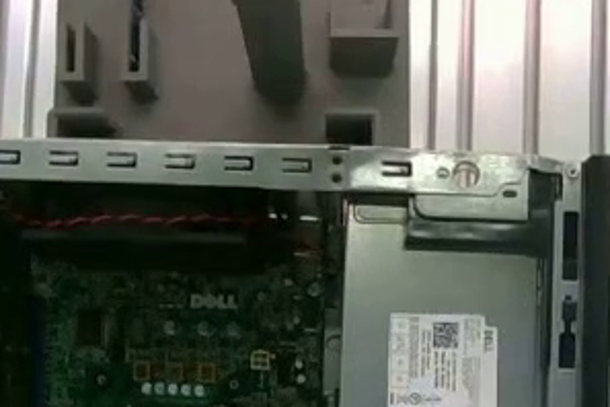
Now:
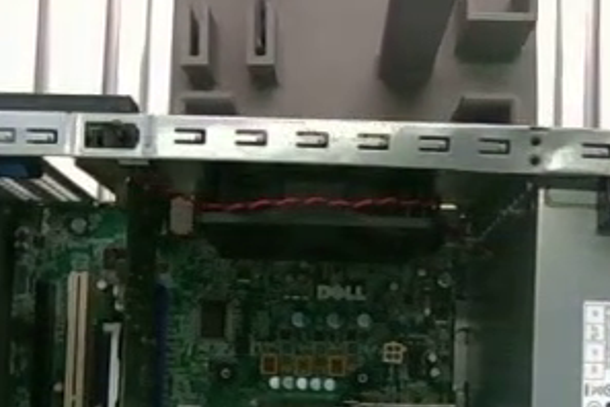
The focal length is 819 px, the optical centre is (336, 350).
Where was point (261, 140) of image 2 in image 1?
[73, 161]
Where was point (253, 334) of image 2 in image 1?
[128, 341]
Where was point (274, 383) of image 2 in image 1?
[146, 389]
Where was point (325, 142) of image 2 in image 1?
[134, 162]
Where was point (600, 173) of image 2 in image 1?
[400, 190]
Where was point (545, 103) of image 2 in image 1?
[418, 117]
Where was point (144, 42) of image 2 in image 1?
[30, 57]
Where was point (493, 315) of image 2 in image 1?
[340, 324]
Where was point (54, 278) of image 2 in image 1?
out of view
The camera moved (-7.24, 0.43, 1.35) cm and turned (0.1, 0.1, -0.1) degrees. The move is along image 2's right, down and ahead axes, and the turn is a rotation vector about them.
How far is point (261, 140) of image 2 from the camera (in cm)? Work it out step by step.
Same point in image 1: (73, 161)
Lens distortion: small
Corrected for the turn = (73, 161) rotated by (-0.1, -0.1, 0.1) degrees = (72, 162)
Disparity in x = 72 − 261 = -189 px
Pixels from centre = 72 − 336 = -264 px
Depth = (focal length × move right − pixels from centre × move ahead) ÷ disparity = (819 × (-7.24) − (-264) × 1.35) ÷ (-189) = (-5929.56 − (-356.4)) ÷ (-189) = -5573.16 ÷ (-189) = 29.5 cm
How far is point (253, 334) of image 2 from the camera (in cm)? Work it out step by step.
Same point in image 1: (128, 341)
Lens distortion: small
Corrected for the turn = (128, 341) rotated by (-0.1, -0.1, 0.1) degrees = (126, 342)
Disparity in x = 126 − 253 = -127 px
Pixels from centre = 126 − 336 = -210 px
Depth = (focal length × move right − pixels from centre × move ahead) ÷ disparity = (819 × (-7.24) − (-210) × 1.35) ÷ (-127) = (-5929.56 − (-283.5)) ÷ (-127) = -5646.06 ÷ (-127) = 44.5 cm
